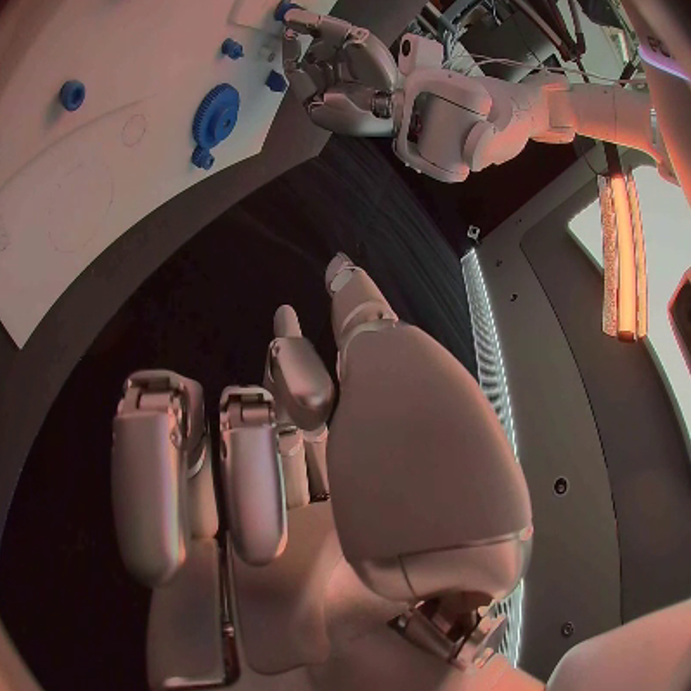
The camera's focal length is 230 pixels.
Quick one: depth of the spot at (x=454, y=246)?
271 cm
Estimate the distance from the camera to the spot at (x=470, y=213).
243 cm
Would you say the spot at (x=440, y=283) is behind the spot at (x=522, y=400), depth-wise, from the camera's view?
yep
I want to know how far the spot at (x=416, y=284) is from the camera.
141 cm
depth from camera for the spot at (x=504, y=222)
227 cm
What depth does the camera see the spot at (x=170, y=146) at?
16 cm
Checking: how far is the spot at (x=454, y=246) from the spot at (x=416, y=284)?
176 cm
